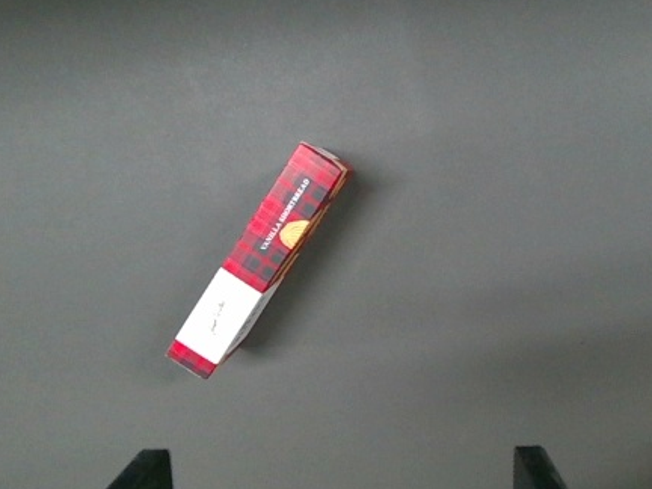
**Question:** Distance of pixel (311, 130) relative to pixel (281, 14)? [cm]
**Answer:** 10.6 cm

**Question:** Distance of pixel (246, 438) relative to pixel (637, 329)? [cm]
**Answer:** 40.1 cm

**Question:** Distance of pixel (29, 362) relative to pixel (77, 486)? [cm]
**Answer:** 14.3 cm

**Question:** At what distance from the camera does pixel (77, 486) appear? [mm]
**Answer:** 634 mm

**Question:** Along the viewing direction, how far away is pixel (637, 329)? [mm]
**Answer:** 535 mm

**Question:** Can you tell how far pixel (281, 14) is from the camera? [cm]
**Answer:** 53.7 cm

